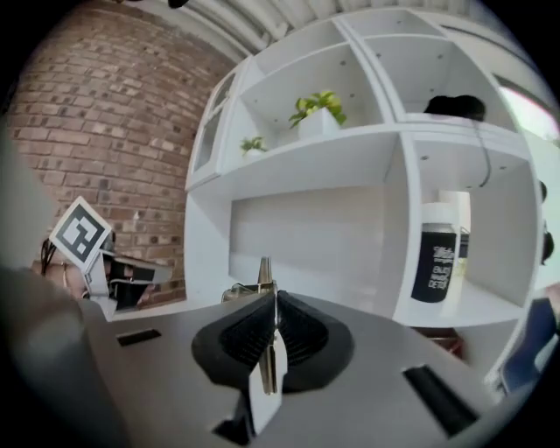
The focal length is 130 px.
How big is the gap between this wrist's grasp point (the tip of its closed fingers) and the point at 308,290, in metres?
0.479

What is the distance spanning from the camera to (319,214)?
1.657ft

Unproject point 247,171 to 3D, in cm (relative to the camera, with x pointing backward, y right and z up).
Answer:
(-31.8, -8.2, 13.9)

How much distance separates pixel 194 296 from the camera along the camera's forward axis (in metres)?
0.517

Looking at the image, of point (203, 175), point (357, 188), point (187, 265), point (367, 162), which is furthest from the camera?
point (187, 265)

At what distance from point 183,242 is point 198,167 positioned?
0.397 m

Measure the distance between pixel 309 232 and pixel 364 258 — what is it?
229 mm

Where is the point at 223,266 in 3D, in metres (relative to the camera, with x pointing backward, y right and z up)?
(-0.656, -0.296, -0.214)

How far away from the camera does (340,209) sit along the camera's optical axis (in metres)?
0.461

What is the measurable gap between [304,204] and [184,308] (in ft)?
2.210

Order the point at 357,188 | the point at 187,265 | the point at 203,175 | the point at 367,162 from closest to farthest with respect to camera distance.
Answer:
the point at 367,162, the point at 203,175, the point at 357,188, the point at 187,265

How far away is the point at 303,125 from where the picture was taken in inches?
8.65

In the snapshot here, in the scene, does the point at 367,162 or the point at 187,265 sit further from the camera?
the point at 187,265

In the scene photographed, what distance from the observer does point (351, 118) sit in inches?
14.08

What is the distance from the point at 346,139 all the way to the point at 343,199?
12.60 inches

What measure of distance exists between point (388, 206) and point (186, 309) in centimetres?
75.8

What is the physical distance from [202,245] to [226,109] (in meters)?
0.558

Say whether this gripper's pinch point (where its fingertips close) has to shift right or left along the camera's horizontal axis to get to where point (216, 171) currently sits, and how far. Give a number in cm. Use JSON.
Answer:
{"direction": "left", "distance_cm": 16.5}

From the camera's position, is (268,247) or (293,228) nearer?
(293,228)

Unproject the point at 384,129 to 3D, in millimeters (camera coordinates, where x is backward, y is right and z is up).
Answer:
(-128, 144, 132)

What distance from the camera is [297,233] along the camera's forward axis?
0.554 m

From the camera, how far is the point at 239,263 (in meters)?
0.748

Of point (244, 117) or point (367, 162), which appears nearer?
point (367, 162)

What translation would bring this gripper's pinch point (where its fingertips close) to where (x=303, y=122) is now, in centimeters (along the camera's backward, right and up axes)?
(-11.2, 5.4, 25.6)

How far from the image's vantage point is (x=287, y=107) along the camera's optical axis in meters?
0.395

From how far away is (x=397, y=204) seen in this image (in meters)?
0.170

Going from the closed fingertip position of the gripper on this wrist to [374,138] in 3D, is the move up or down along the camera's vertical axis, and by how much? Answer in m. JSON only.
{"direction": "up", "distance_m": 0.181}
